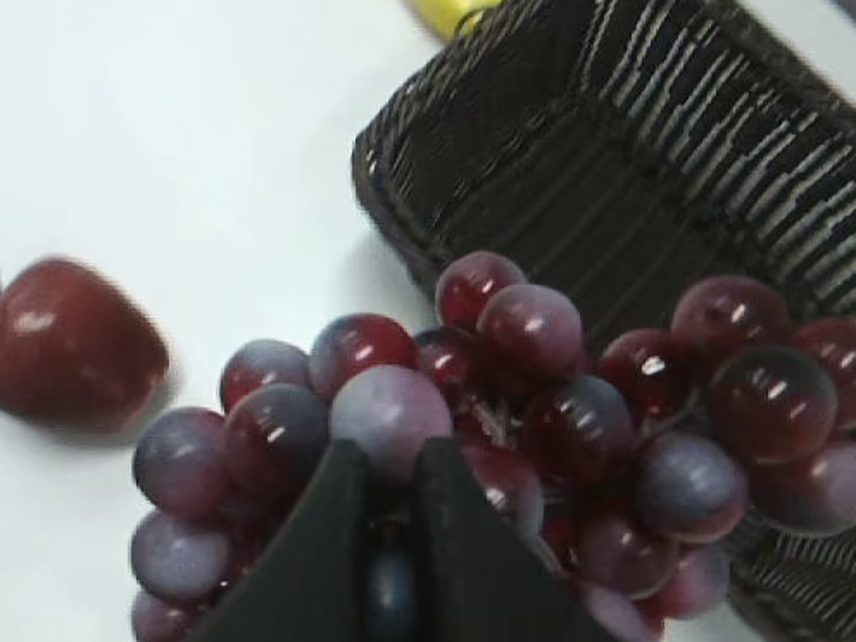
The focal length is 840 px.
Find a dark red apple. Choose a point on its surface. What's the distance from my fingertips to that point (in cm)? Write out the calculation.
Where the fingertips would meet: at (394, 514), depth ≈ 12.1 cm
Dark red apple: at (62, 354), depth ≈ 35.6 cm
Ahead = object depth − fingertip depth = 35.6 − 12.1 = 23.5 cm
Right of the fingertips ≈ -14.1 cm
Down from the fingertips ≈ -1.8 cm
Straight-line distance = √(ahead² + right² + down²) = √(23.5² + (-14.1)² + (-1.8)²) = 27.5 cm
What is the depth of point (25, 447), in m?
0.41
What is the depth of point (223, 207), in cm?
44.7
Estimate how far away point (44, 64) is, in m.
0.46
